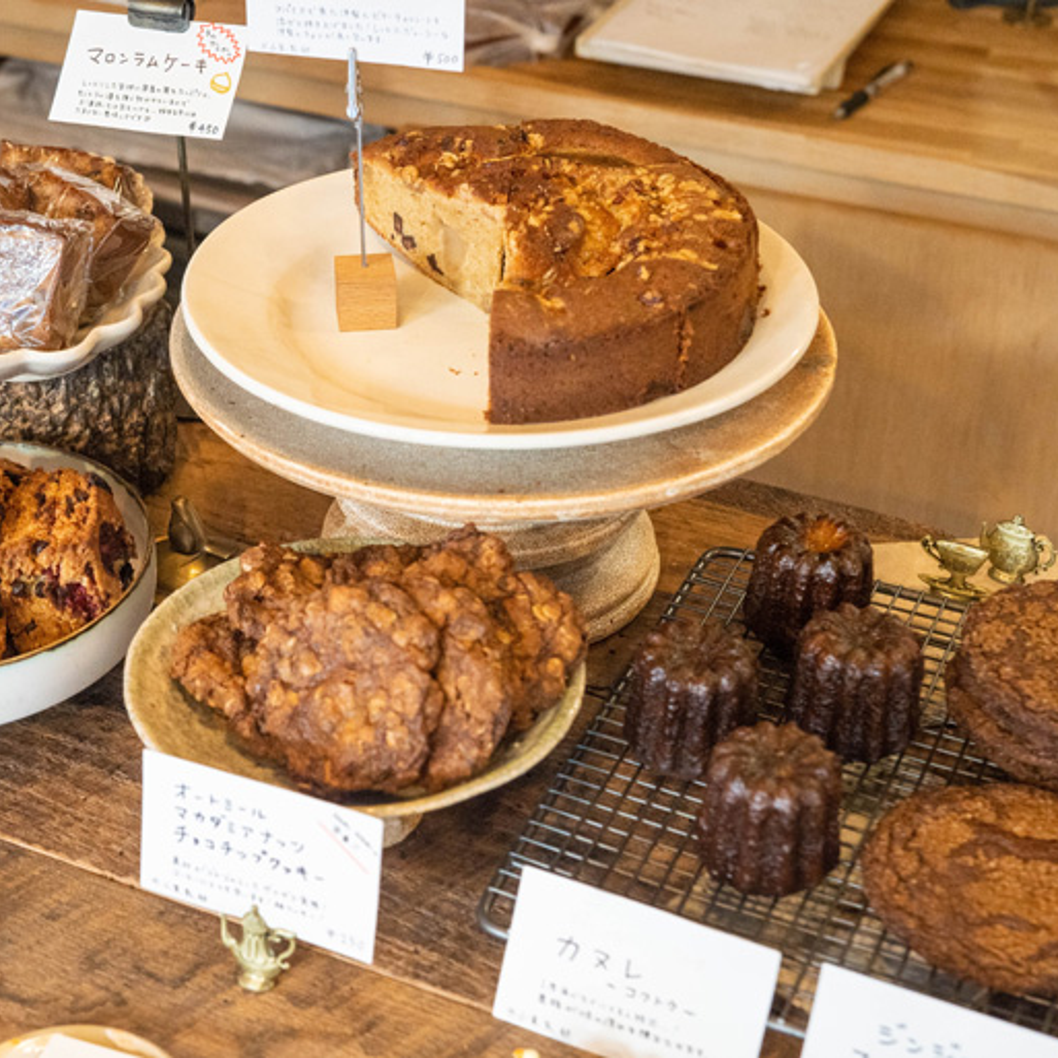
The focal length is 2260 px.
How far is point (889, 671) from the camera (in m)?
0.90
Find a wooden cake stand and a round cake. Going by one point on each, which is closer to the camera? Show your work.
Wooden cake stand: pixel (516, 487), depth ≈ 93.5 cm
Round cake: pixel (572, 256), depth ≈ 107.5 cm
Comparison: 93.5 < 107.5
Closer to the camera: wooden cake stand
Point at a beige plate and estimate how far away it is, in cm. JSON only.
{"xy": [223, 751], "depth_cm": 89.3}
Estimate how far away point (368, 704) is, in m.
0.86
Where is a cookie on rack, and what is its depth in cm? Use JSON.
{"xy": [1011, 889], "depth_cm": 82.1}
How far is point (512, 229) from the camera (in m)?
1.08
